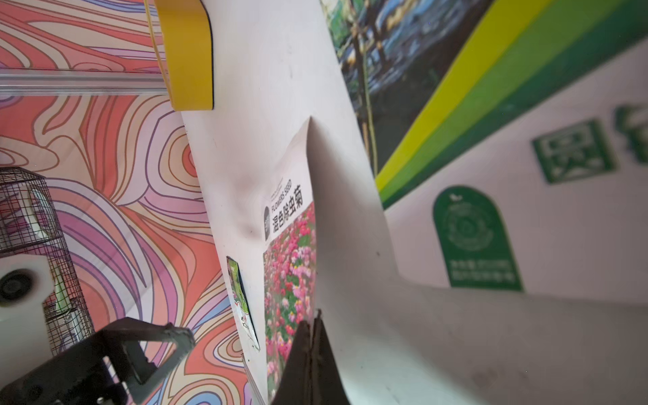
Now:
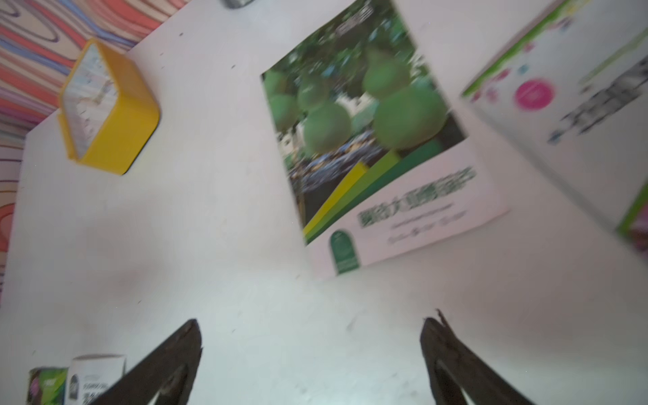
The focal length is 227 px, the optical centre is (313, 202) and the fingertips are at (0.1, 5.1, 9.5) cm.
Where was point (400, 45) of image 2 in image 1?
out of view
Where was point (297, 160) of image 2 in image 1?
[354, 16]
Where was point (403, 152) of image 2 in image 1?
out of view
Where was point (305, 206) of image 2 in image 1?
[376, 131]
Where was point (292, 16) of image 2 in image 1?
out of view
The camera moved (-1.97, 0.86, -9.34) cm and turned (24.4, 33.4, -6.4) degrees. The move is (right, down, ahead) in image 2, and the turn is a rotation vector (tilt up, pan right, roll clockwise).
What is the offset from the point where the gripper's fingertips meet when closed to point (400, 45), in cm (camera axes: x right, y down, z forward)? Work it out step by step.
Same point in image 1: out of view, so can't triangulate
Depth by eye ≈ 16.5 cm
Right of the camera ≈ 6.3 cm
Down from the camera ≈ -10.7 cm
From the fingertips = (right, down, depth) − fingertips = (6.3, -10.7, 16.5) − (0.1, 5.1, 9.5) = (6.2, -15.8, 7.0) cm
Would the fingertips close on that exact spot? no
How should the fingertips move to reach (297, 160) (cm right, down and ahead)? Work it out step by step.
Same point in image 1: (354, 16)
Lens distortion: small
Without the rotation = (354, 16) rotated by (-24.4, -33.4, 6.4) degrees = (233, 136)
Parallax in x = 233 − 297 = -64 px
Pixels from centre = 233 − 313 = -80 px
Depth = (focal length × move right − pixels from centre × move ahead) ÷ parallax = (227 × (-1.97) − (-80) × (-9.34)) ÷ (-64) = (-447.19 − 747.2) ÷ (-64) = -1194.39 ÷ (-64) = 18.7 cm
Right of the camera ≈ -1.3 cm
Down from the camera ≈ -3.2 cm
From the fingertips = (right, down, depth) − fingertips = (-1.3, -3.2, 18.7) − (0.1, 5.1, 9.5) = (-1.4, -8.3, 9.2) cm
Would the fingertips close on that exact spot? no
